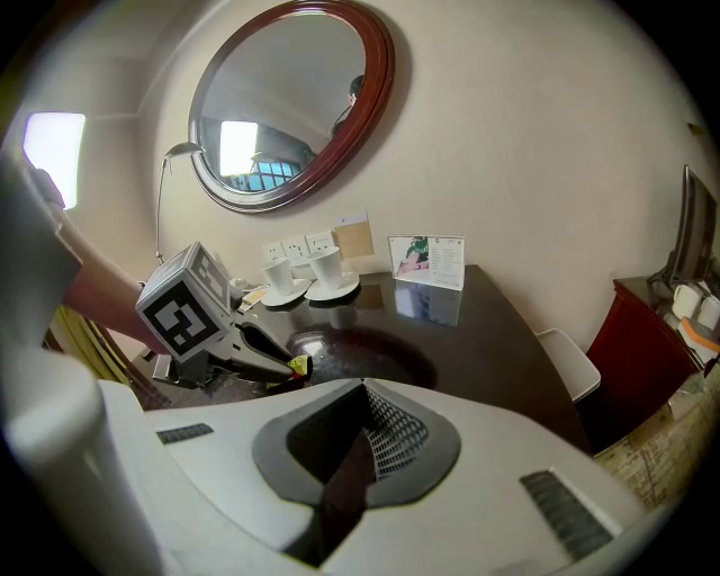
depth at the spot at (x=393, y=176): 0.366 m
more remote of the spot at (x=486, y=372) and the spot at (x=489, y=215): the spot at (x=489, y=215)
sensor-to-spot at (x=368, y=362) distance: 0.226 m
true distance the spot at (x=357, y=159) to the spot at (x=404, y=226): 0.212 m
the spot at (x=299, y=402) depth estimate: 0.074 m
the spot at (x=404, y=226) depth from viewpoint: 0.421 m
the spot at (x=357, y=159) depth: 0.363 m
